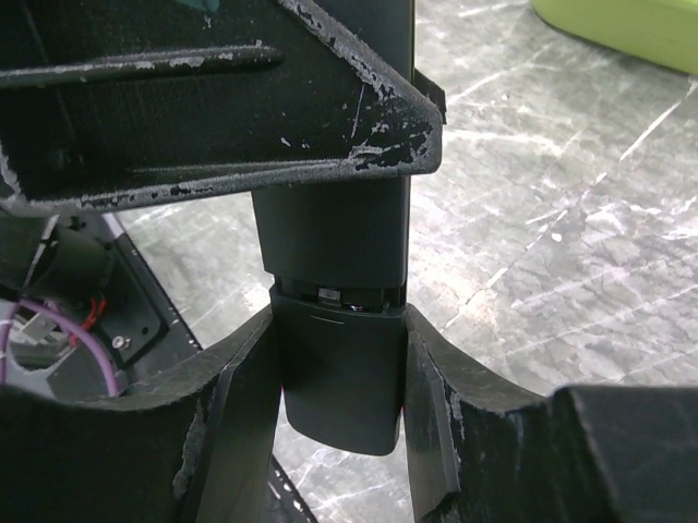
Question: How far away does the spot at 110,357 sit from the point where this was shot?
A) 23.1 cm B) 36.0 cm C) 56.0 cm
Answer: B)

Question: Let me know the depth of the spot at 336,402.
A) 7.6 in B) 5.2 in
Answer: B)

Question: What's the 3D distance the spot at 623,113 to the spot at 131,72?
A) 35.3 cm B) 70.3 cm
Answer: A)

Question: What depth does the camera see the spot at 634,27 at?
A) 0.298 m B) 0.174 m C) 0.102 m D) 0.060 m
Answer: A)

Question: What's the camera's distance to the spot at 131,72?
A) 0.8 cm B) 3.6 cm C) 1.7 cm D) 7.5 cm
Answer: D)

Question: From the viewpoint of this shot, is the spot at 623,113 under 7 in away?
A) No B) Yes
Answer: A)

